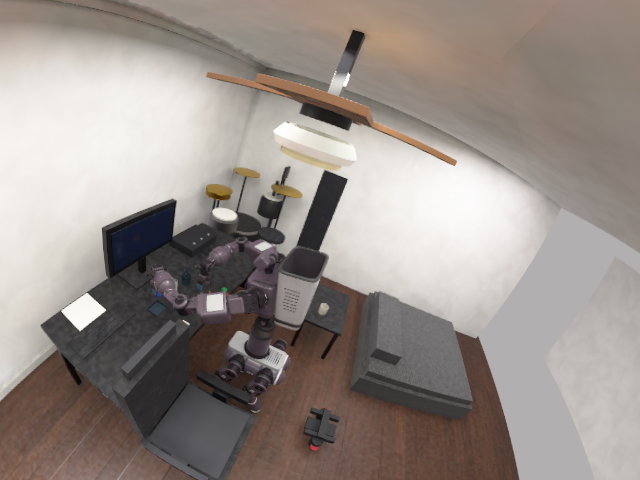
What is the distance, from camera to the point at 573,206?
2221mm

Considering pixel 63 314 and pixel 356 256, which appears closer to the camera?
pixel 63 314

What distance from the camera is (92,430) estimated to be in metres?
1.085

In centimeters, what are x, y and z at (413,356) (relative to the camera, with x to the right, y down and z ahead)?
(105.8, 131.8, 271.1)

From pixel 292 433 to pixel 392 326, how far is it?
1609 mm

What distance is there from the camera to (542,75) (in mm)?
551

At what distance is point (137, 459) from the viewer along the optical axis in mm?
1108

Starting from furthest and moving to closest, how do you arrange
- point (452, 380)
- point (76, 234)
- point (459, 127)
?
point (452, 380) > point (459, 127) > point (76, 234)

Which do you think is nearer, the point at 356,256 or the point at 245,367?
the point at 245,367

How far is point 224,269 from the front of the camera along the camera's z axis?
2.276 m

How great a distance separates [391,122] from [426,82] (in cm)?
186.0

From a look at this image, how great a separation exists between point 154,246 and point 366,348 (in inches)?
90.98

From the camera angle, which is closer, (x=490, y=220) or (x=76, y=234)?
(x=76, y=234)

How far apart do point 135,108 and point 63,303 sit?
1.742 meters

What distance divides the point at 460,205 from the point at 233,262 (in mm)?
2973

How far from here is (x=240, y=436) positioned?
126.1 cm

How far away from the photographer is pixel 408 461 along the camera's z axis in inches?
70.46

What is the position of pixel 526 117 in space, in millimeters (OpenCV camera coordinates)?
(1067, -633, 993)

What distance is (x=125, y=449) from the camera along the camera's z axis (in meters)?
1.121

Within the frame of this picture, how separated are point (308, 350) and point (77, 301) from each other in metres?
2.269

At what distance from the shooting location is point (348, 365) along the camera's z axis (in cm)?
273.1

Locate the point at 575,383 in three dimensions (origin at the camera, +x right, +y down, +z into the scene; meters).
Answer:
(4.813, 2.703, 2.857)

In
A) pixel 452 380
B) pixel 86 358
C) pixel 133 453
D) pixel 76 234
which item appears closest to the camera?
pixel 86 358
